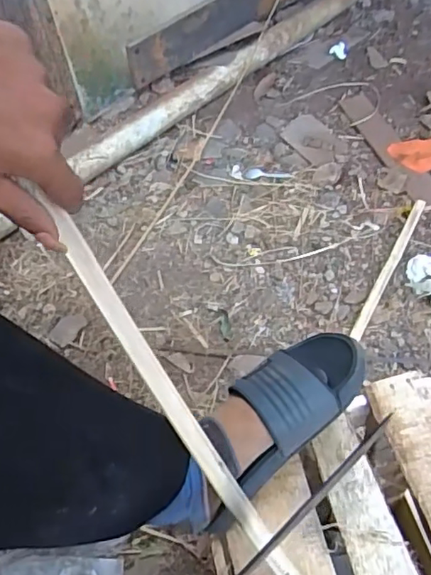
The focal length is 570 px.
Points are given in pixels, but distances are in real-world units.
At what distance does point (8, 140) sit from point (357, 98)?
1.672 m

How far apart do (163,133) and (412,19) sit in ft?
3.377

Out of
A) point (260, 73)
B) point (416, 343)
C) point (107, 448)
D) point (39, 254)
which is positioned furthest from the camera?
point (260, 73)

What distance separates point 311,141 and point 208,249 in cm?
51.0

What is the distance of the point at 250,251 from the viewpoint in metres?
1.427

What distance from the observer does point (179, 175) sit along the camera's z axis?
164.1cm

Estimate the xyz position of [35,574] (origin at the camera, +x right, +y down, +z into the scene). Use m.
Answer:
(-0.300, 0.479, 0.958)

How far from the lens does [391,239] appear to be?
140.3 cm

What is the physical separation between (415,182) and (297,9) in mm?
916

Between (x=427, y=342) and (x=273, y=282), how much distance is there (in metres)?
0.372

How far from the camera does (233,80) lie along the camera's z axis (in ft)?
5.919

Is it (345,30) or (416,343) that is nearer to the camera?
(416,343)

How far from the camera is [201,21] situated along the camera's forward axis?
180.1 cm

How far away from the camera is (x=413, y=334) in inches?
48.28

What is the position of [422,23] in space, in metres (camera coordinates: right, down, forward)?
(0.732, -0.931, 1.989)

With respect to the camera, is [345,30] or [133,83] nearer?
[133,83]

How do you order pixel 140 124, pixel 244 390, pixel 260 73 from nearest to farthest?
pixel 244 390 → pixel 140 124 → pixel 260 73

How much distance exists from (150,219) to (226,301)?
1.191ft

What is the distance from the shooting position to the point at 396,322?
1.241 meters

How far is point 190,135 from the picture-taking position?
1749 mm

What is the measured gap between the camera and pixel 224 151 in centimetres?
169.0

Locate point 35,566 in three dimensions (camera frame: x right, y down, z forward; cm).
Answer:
(-30.1, 46.7, 96.0)

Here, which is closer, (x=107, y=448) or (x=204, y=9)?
(x=107, y=448)
